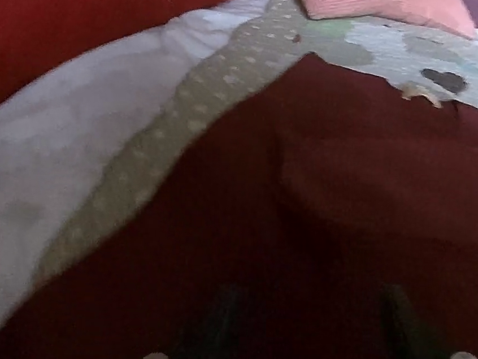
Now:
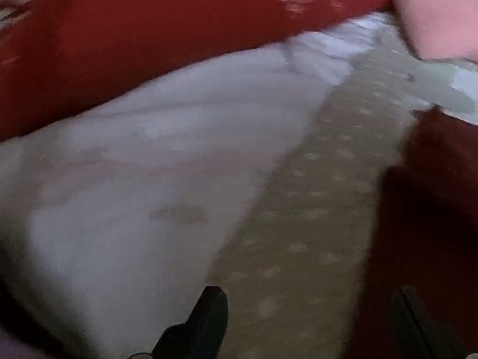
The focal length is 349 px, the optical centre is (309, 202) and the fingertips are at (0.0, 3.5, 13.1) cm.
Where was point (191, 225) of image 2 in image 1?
[30, 222]
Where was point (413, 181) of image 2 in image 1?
[274, 144]
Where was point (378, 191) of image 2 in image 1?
[229, 159]
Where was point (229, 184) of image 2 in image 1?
[71, 176]
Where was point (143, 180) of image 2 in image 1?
out of view
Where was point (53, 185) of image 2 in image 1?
out of view
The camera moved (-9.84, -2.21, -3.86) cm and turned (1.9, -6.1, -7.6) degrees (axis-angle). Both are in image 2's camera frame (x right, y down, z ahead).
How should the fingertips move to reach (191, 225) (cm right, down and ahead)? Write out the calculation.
Match in image 1: (30, 222)
Lens distortion: too large to triangulate
Depth ≈ 26.0 cm
Right of the camera ≈ -9.2 cm
Down from the camera ≈ 1.7 cm
From the fingertips = (right, down, depth) - fingertips = (-9.2, 1.7, 26.0) - (0.0, 3.5, 13.1) = (-9.2, -1.8, 12.9) cm
Would the fingertips close on that exact spot? no
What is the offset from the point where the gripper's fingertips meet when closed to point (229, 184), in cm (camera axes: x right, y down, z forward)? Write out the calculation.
Match in image 1: (71, 176)
Lens distortion: too large to triangulate
Depth ≈ 29.9 cm
Right of the camera ≈ -7.0 cm
Down from the camera ≈ -1.7 cm
From the fingertips = (right, down, depth) - fingertips = (-7.0, -1.7, 29.9) - (0.0, 3.5, 13.1) = (-7.0, -5.2, 16.8) cm
Would the fingertips close on that exact spot? no
